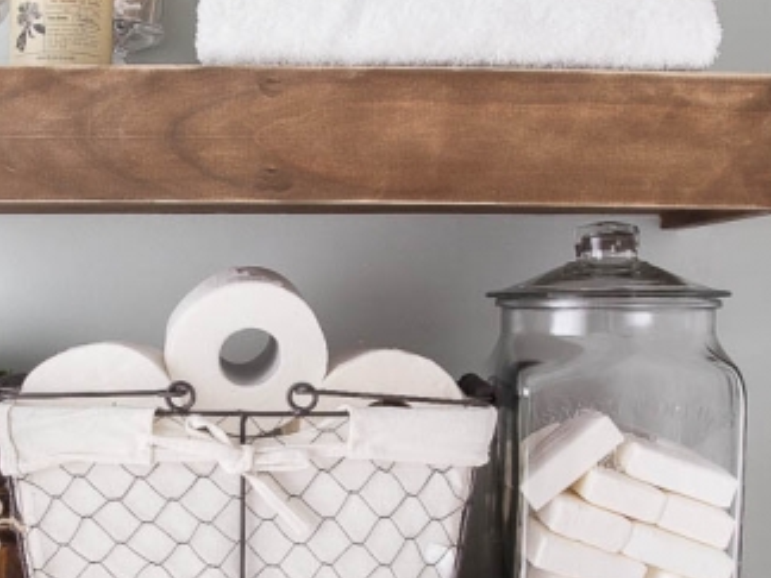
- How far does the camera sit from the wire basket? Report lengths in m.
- around 1.17m
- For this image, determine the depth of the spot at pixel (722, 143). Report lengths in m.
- around 1.17m
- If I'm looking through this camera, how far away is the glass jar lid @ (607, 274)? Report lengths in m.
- around 1.24m
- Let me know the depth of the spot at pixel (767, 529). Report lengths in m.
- around 1.43m
